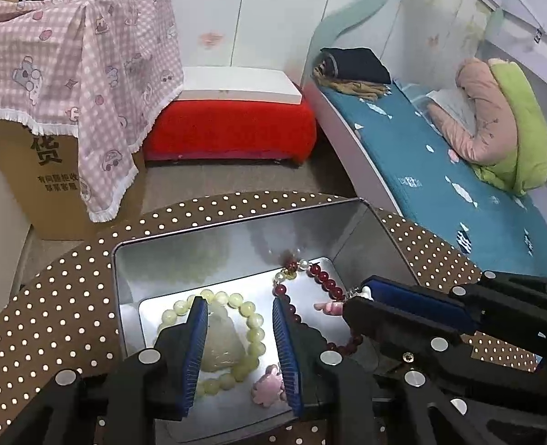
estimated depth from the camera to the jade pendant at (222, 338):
16 cm
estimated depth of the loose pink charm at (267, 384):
15 cm
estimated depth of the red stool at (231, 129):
115 cm
